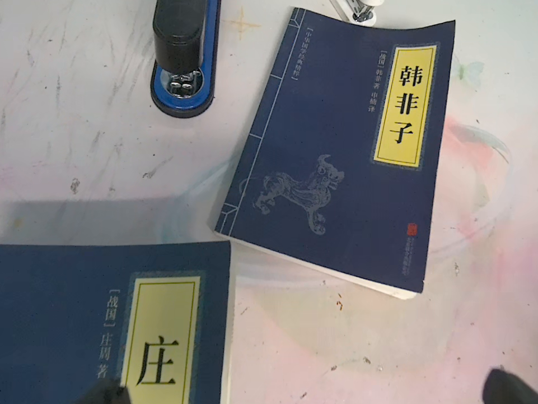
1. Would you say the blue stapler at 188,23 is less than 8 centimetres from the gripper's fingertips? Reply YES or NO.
NO
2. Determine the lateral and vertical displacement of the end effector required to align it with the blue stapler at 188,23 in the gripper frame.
left by 6.7 centimetres; up by 5.9 centimetres
